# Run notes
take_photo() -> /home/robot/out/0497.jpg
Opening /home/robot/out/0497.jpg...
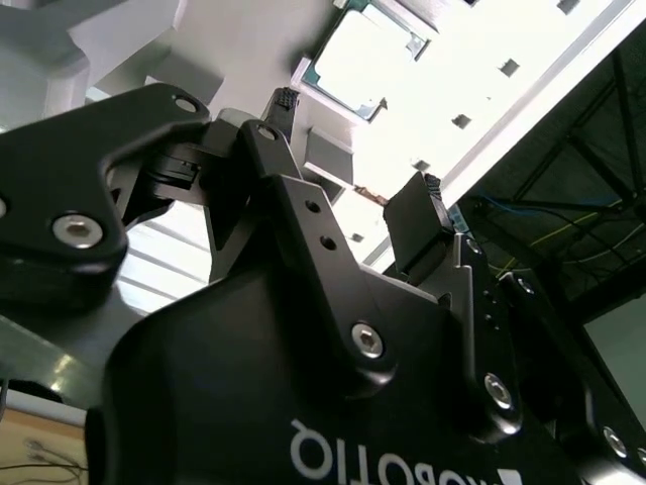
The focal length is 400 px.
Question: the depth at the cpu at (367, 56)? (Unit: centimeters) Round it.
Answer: 22 centimetres

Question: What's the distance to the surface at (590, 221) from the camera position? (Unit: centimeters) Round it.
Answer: 128 centimetres

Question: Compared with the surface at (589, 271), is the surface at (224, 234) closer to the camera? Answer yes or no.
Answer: yes

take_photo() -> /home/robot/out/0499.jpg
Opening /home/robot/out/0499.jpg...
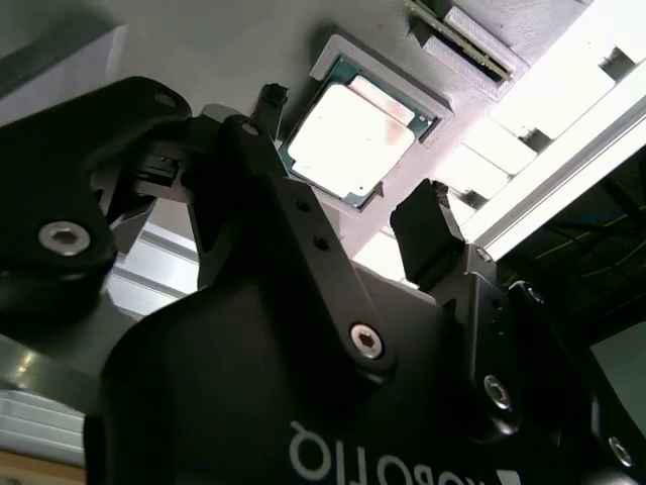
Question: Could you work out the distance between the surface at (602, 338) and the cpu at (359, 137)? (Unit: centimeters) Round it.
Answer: 123 centimetres

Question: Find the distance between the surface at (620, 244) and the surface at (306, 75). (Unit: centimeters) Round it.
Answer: 145 centimetres

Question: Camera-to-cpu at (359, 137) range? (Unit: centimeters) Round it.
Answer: 16 centimetres

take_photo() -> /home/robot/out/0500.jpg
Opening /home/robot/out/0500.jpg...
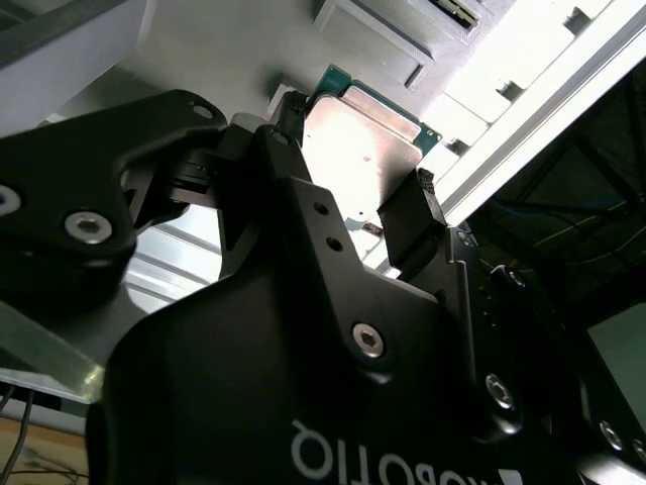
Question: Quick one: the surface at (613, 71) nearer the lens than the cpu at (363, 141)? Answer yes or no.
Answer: no

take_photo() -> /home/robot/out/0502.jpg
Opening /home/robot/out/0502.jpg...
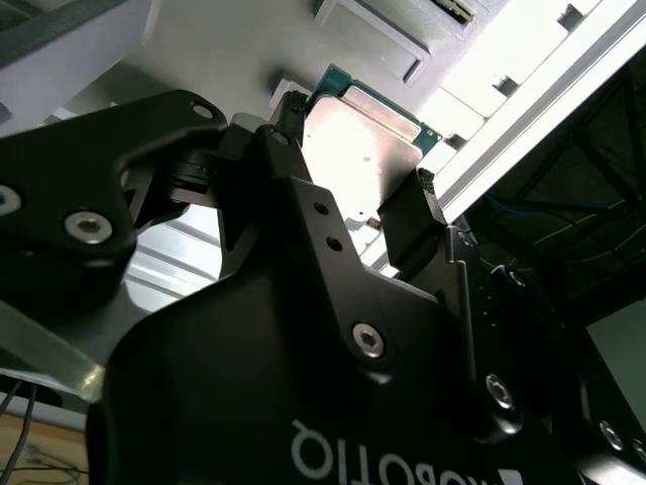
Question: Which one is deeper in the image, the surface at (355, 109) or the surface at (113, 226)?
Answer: the surface at (355, 109)

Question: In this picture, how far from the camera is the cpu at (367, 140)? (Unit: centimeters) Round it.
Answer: 14 centimetres

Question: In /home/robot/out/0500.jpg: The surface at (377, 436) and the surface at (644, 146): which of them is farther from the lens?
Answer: the surface at (644, 146)

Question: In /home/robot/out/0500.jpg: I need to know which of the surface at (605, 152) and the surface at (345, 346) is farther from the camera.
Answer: the surface at (605, 152)

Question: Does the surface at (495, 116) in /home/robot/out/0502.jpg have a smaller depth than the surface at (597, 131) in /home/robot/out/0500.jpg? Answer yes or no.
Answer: yes

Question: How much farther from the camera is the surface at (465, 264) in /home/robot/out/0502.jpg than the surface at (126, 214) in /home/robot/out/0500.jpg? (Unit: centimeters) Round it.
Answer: 4 centimetres

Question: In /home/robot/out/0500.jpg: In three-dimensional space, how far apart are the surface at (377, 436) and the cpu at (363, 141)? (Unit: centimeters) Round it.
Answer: 10 centimetres

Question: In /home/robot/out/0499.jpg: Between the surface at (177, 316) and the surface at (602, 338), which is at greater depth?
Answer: the surface at (602, 338)

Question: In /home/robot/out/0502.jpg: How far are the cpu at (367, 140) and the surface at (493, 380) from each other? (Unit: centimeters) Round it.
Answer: 9 centimetres

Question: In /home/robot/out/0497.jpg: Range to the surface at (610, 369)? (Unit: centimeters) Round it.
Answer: 106 centimetres

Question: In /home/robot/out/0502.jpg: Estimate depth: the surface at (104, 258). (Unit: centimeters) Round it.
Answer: 6 centimetres

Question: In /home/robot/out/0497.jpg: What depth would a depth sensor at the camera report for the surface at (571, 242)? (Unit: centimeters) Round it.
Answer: 132 centimetres

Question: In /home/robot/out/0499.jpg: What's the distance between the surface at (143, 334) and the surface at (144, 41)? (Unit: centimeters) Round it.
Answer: 14 centimetres

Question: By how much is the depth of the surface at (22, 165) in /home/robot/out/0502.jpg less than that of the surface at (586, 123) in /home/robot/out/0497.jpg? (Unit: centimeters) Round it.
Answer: 98 centimetres

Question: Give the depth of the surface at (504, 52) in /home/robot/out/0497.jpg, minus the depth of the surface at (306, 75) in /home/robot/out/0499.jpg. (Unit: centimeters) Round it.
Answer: 7 centimetres

